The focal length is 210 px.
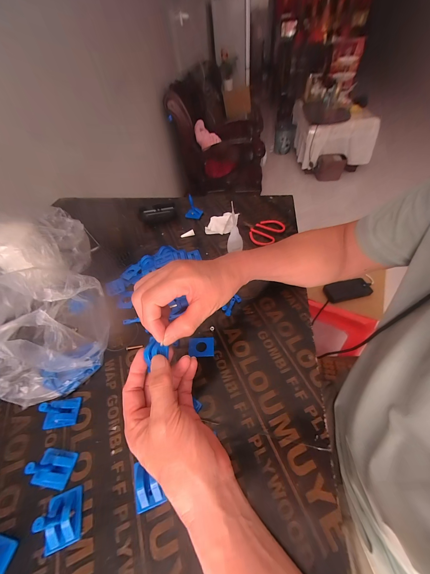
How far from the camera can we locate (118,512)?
0.23 meters

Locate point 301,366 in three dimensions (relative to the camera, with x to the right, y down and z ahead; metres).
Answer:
(0.128, 0.118, 0.315)

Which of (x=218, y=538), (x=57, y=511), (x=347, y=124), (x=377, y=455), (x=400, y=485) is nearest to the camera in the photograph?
(x=218, y=538)

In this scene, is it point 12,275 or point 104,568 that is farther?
point 12,275

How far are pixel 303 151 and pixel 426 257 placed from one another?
250.4 centimetres

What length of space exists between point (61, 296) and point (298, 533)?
44.6cm

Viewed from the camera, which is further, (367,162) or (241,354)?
(367,162)

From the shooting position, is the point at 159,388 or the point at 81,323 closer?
the point at 159,388

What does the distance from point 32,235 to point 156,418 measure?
0.42 meters

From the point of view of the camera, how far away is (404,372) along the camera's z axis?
27.2 centimetres

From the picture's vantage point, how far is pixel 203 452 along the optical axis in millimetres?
187

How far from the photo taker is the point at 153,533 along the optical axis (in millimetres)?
219

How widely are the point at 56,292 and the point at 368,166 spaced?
9.186ft

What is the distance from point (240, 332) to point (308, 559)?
243 millimetres

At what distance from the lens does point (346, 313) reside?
73.3 centimetres

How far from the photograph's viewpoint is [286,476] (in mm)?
238

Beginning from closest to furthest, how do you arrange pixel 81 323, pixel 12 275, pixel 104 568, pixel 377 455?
pixel 104 568 → pixel 377 455 → pixel 12 275 → pixel 81 323

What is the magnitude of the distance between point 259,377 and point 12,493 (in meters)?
0.33

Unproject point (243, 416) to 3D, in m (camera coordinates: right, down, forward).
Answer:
(0.038, 0.171, 0.281)

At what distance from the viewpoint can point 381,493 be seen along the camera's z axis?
0.27m

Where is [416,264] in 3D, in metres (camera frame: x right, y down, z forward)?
(0.268, -0.030, 0.283)

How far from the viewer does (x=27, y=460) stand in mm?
271

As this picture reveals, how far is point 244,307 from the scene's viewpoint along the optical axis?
39.1cm
